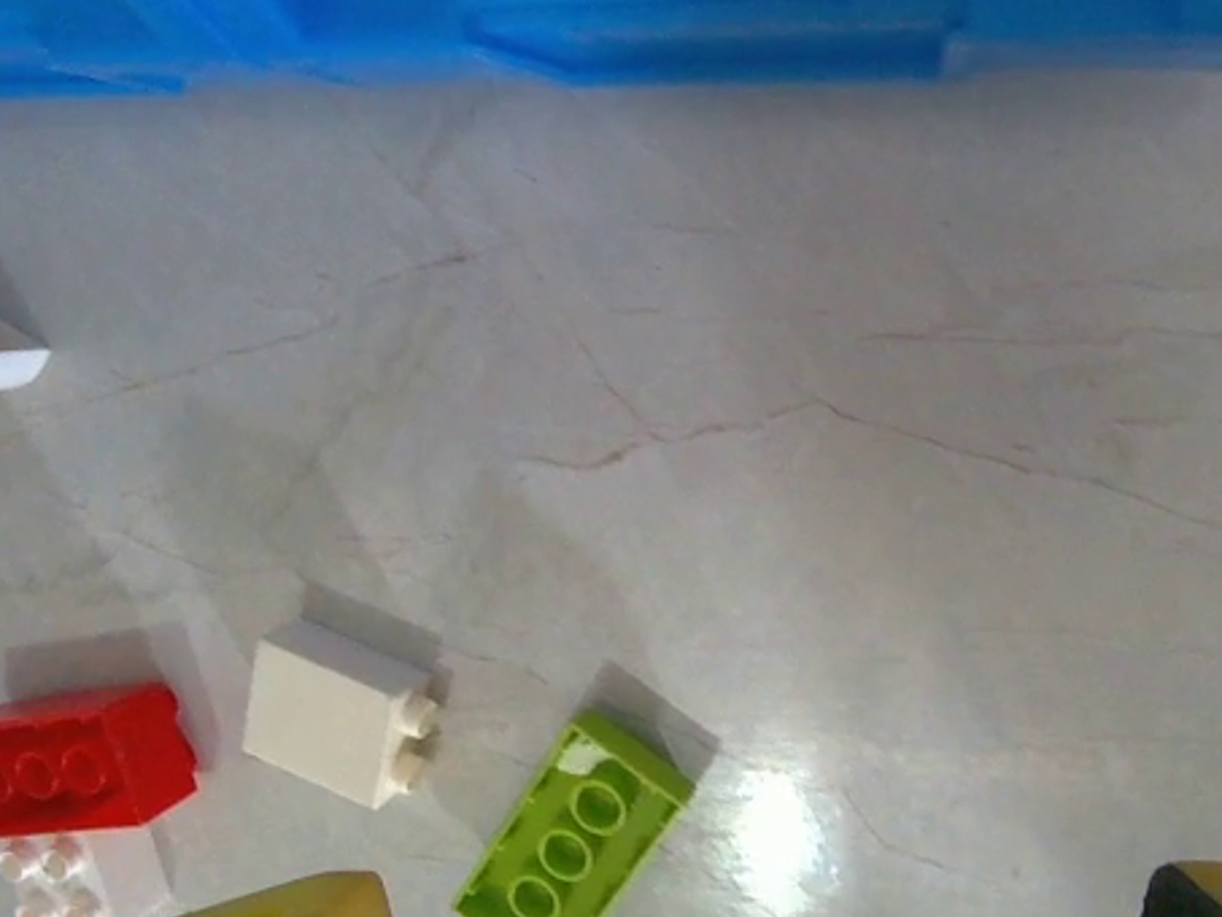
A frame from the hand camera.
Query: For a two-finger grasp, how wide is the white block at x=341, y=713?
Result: About 1.7 inches.
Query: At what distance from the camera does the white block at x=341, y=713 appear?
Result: Estimated at 9.7 inches.
